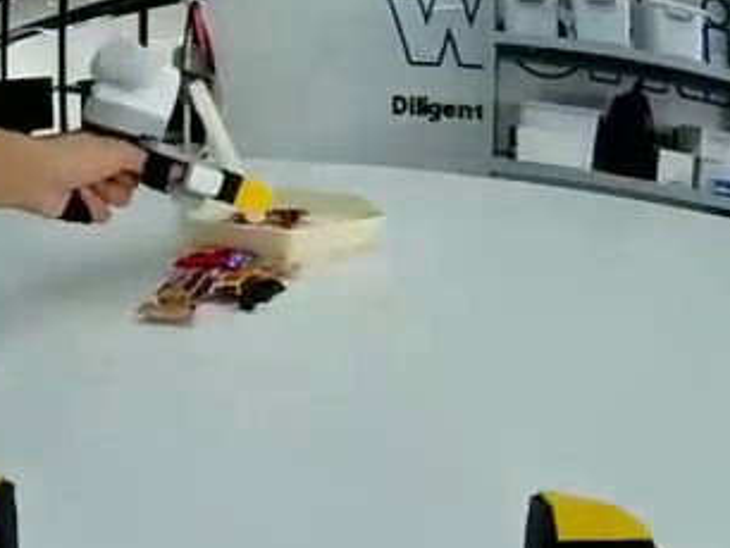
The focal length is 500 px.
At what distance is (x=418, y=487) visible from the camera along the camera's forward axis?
0.589ft

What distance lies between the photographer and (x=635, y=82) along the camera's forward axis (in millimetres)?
2246

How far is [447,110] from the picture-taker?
259.5 cm

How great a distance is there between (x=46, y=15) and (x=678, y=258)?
4.780 m

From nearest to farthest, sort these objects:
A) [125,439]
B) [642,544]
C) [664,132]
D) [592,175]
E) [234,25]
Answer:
[642,544], [125,439], [592,175], [664,132], [234,25]

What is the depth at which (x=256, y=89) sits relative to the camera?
2.698m

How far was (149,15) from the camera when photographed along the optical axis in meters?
3.219

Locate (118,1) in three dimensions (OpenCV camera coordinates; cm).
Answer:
(-185.9, -221.1, 322.6)

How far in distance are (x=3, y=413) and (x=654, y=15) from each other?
230.1 centimetres

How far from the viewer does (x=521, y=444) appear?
0.208m

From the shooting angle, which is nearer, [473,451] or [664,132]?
[473,451]

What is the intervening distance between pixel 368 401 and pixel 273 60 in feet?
9.054

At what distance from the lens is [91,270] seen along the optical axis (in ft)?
1.256

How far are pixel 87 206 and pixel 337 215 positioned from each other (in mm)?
281

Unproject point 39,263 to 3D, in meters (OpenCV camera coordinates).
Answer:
(-0.293, -0.009, 0.389)

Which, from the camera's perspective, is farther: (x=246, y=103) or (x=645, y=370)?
(x=246, y=103)

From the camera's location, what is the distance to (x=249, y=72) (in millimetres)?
2677

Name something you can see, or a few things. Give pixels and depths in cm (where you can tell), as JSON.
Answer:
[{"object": "container", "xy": [306, 229]}, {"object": "white table", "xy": [425, 430], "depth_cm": 21.7}]
